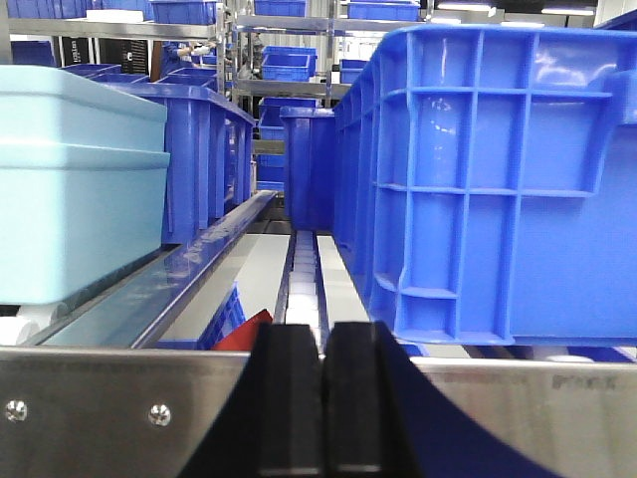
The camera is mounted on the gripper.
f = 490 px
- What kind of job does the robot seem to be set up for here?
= Handling or sorting plastic bins
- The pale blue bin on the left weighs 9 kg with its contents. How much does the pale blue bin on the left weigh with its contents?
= 9 kg
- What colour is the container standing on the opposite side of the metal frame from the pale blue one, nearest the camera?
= Blue
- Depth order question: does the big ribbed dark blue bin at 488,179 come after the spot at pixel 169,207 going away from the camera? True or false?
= False
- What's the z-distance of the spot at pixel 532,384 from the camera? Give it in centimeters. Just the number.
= 21.0
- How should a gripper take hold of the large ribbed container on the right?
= Grip it firmly by the rim or a rib and keep it level while moving it.
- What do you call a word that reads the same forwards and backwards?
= A palindrome
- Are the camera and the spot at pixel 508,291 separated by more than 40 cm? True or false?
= False
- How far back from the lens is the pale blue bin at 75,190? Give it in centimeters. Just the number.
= 32.5
